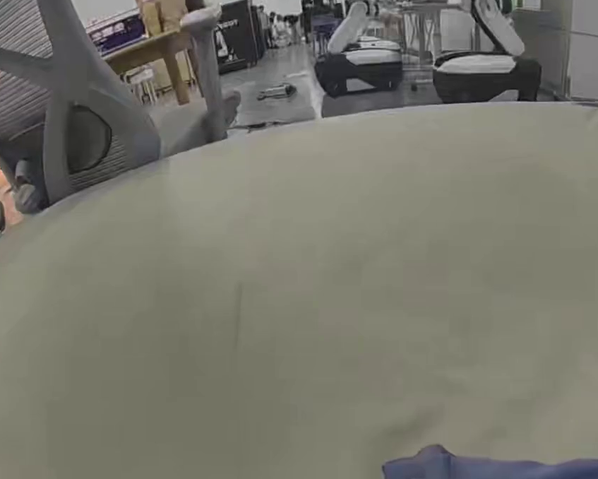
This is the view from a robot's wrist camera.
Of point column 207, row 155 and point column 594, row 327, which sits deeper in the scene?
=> point column 207, row 155
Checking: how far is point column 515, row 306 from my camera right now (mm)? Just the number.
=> 220
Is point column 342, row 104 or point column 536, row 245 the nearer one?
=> point column 536, row 245
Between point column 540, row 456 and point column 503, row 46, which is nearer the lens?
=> point column 540, row 456
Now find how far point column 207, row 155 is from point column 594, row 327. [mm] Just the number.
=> 601
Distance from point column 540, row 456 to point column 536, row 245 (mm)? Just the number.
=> 183
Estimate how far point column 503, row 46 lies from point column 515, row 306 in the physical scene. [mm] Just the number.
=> 2722
